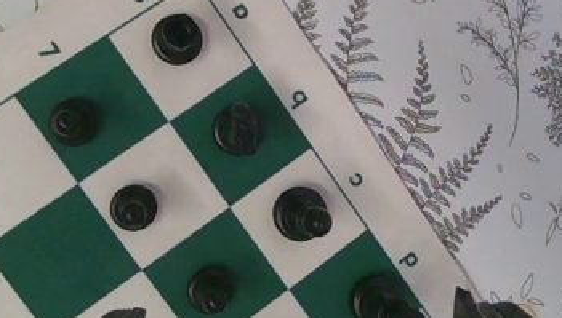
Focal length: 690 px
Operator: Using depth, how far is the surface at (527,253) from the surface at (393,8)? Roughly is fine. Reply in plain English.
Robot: I get 11 cm.
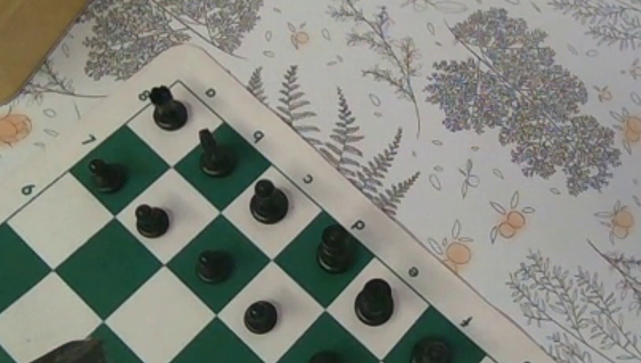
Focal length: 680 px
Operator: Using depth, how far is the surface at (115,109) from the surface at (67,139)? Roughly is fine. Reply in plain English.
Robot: I get 3 cm.
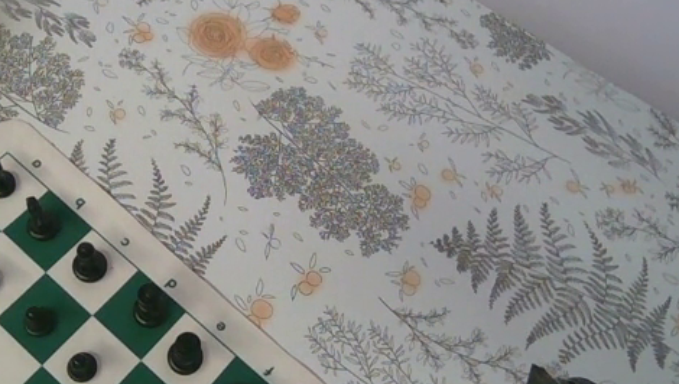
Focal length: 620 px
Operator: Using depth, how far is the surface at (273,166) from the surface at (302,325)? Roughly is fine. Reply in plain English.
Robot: I get 10 cm.
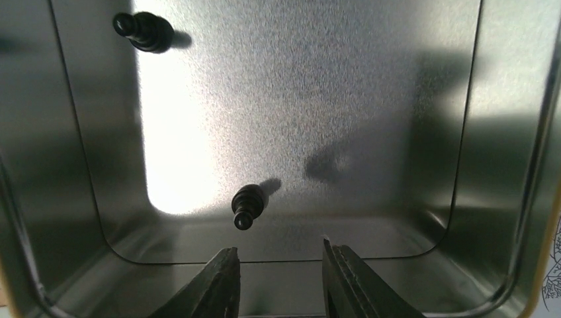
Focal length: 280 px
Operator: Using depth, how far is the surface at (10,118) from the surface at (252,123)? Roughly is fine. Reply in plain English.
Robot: I get 9 cm.
